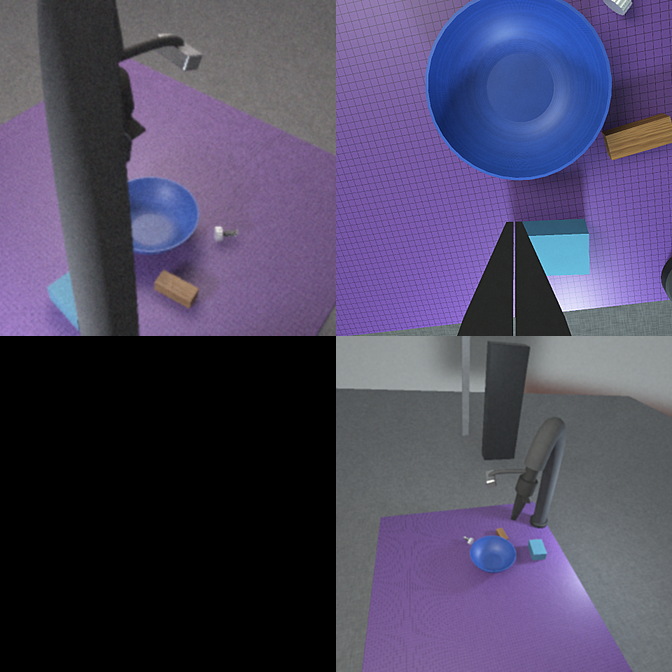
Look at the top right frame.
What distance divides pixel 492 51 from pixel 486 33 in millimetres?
22

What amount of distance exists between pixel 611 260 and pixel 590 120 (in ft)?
0.680

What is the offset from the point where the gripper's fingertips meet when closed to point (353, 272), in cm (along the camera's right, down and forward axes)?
(-22.3, 11.6, 30.2)

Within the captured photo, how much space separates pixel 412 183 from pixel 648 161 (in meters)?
0.298

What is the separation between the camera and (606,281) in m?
0.438

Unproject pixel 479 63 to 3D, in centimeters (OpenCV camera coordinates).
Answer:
(-2.7, -11.7, 35.8)

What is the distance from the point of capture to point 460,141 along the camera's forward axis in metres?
0.353

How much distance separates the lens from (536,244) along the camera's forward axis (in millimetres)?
387

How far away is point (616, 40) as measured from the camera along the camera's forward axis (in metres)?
0.343

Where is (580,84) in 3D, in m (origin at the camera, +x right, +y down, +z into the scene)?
(0.083, -0.091, 0.342)

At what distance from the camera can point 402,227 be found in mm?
443

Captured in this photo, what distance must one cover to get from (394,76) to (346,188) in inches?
6.48

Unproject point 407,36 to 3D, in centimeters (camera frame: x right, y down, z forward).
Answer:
(-10.8, -14.7, 36.5)

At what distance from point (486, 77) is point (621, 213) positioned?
0.784 ft

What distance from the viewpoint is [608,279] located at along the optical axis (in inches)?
17.20

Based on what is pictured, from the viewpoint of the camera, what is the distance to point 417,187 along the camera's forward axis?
42.2 cm

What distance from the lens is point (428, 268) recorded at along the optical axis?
0.460 metres

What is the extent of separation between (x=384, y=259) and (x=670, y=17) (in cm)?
47.0

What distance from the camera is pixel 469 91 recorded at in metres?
0.365
